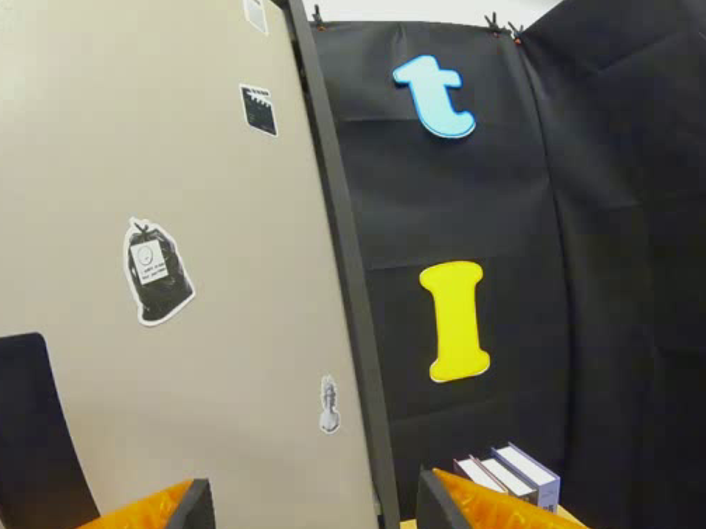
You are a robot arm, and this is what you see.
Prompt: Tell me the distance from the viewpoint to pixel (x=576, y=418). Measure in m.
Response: 1.078 metres.

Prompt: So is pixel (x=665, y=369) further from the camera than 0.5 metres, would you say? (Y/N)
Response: Y.

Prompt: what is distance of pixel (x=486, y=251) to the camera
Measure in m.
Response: 1.115 metres.

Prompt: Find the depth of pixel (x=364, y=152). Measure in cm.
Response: 107.3 centimetres.

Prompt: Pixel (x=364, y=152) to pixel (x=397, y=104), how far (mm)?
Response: 191 millimetres.

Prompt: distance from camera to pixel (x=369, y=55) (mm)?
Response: 1115 millimetres.

